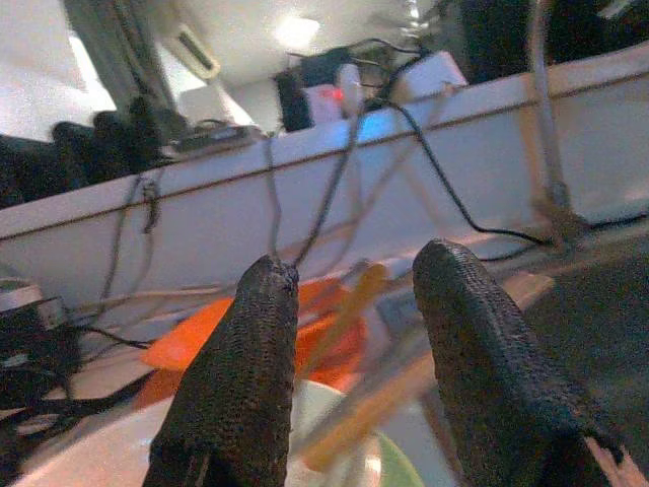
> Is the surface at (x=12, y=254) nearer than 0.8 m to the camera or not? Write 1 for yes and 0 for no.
1
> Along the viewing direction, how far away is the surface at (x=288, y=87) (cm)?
I'd say 58.2 cm.
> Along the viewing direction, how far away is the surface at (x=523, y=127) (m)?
Depth: 0.530 m.
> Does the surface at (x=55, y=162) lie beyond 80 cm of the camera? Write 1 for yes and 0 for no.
0
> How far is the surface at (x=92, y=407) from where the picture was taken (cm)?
The camera is 39.0 cm from the surface at (x=92, y=407).
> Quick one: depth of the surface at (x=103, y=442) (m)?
It's roughly 0.200 m from the lens.
